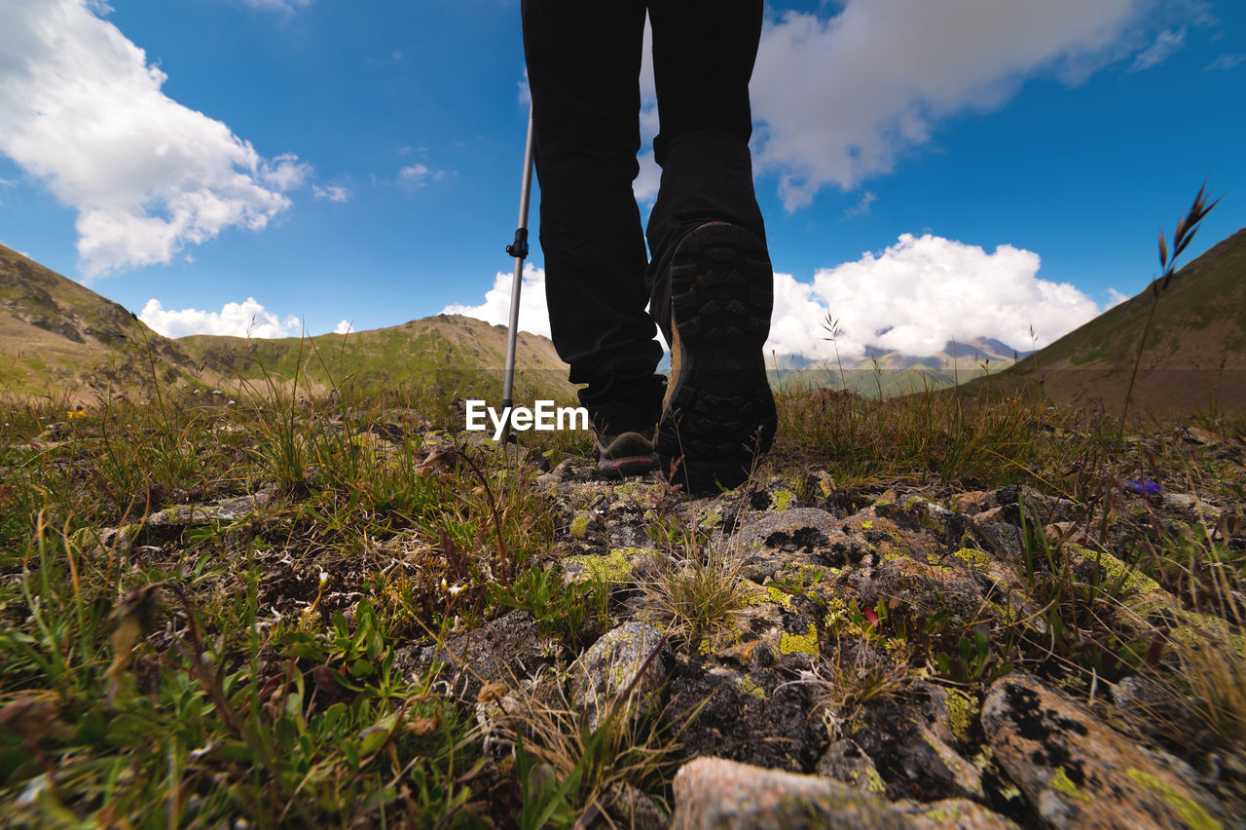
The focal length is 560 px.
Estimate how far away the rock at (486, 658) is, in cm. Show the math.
Endpoints: (395, 666), (533, 618)
Physical span: about 9.6 cm
Apparent span = sqrt((533 - 395)^2 + (666 - 618)^2) = 146 px
Depth = focal length * physical span / apparent span = 560 * 9.6 / 146 = 36.8 cm
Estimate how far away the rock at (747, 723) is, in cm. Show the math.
Endpoints: (665, 715), (826, 734)
Physical span: about 8.9 cm
Apparent span = sqrt((826 - 665)^2 + (734 - 715)^2) = 162 px
Depth = focal length * physical span / apparent span = 560 * 8.9 / 162 = 30.8 cm
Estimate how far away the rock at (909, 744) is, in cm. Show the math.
Endpoints: (879, 701), (981, 801)
Physical span: about 7.1 cm
Apparent span = sqrt((981 - 879)^2 + (801 - 701)^2) = 143 px
Depth = focal length * physical span / apparent span = 560 * 7.1 / 143 = 27.8 cm
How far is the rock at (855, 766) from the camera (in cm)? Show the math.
Endpoints: (816, 765), (885, 789)
Physical span: about 3.5 cm
Apparent span = sqrt((885 - 816)^2 + (789 - 765)^2) = 73 px
Depth = focal length * physical span / apparent span = 560 * 3.5 / 73 = 26.8 cm
